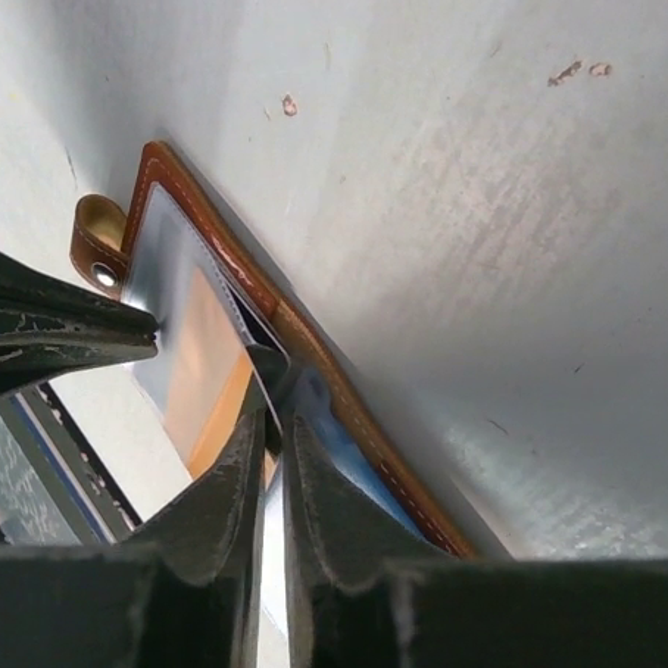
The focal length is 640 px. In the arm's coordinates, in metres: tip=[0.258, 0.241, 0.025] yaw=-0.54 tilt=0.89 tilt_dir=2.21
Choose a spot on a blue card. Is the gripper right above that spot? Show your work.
Blue card: pixel (343, 442)
Where the gripper would land: (318, 400)
Offset right in the image ≈ 0.015 m
Offset up in the image ≈ 0.000 m
Image right, in the arm's axes = (cos(yaw), sin(yaw)) = (cos(-0.54), sin(-0.54)) = (0.858, -0.514)
Image up, in the arm's axes = (-sin(yaw), cos(yaw)) = (0.514, 0.858)
Move = offset right · image right + offset up · image up = 0.015 · (0.858, -0.514) + 0.000 · (0.514, 0.858) = (0.013, -0.008) m
Goal = tip + move = (0.258, 0.241) + (0.013, -0.008) = (0.271, 0.233) m
Length of the move = √(0.013² + (-0.008)²) = 0.015 m
Lined up (within 0.02 m)? 0.015 < 0.02, so yes
